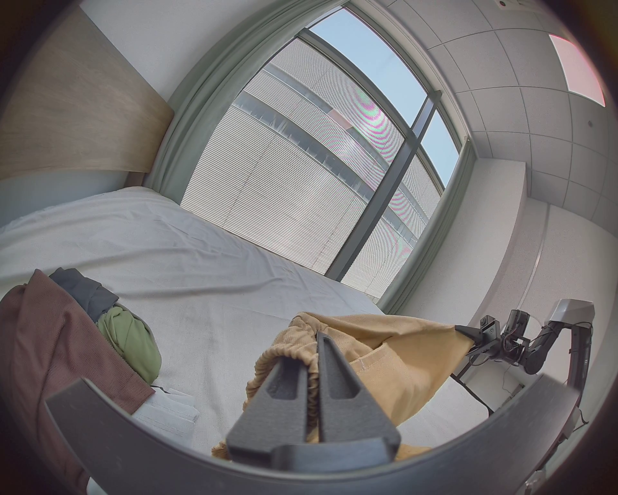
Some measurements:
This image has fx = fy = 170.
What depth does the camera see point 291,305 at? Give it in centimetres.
Roughly 61.6 cm from the viewpoint.
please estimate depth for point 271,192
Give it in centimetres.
113.0 cm, roughly.
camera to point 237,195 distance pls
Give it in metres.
Maybe 1.045 m.
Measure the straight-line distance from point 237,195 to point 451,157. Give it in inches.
Somewhere around 105.2 in.
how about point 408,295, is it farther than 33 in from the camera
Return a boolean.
true
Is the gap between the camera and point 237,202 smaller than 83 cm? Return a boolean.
false
